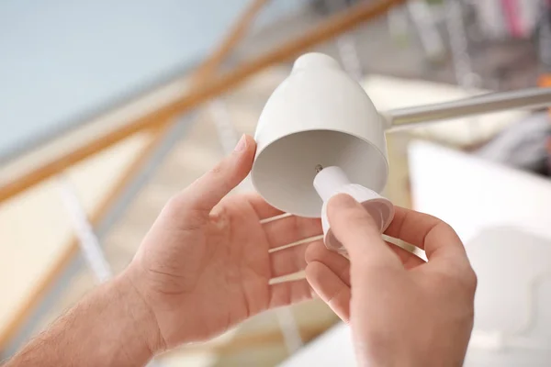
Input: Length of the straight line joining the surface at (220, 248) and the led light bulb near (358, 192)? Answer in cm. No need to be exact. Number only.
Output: 23
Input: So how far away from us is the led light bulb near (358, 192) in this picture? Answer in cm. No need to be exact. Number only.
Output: 67
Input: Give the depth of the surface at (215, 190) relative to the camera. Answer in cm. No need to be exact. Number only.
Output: 78
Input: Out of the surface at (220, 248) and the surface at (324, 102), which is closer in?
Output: surface at (324, 102)
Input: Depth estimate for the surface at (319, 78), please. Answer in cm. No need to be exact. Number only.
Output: 69
